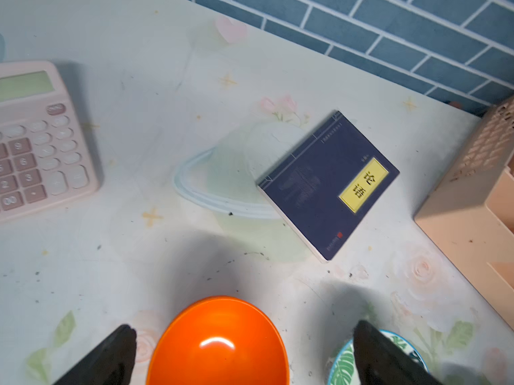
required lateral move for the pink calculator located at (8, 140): left
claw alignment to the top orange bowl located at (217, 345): left 3 centimetres, then down 15 centimetres
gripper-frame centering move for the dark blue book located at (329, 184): right 12 centimetres, then down 4 centimetres
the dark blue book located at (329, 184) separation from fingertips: 26 centimetres
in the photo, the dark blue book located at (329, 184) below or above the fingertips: above
